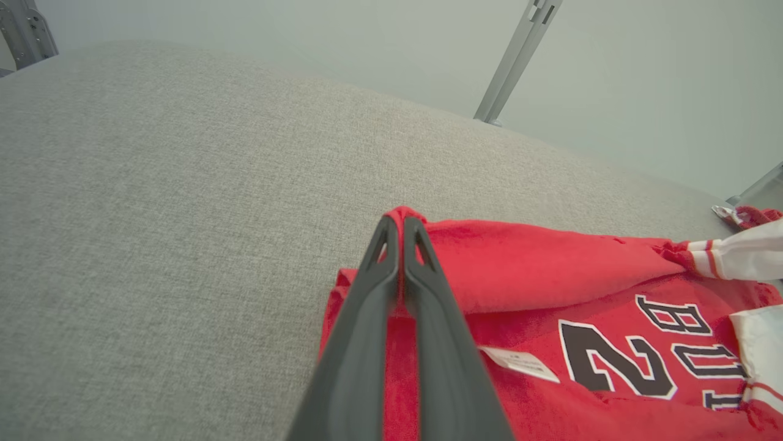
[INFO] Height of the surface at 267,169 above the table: 0 mm
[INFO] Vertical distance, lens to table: 150 mm
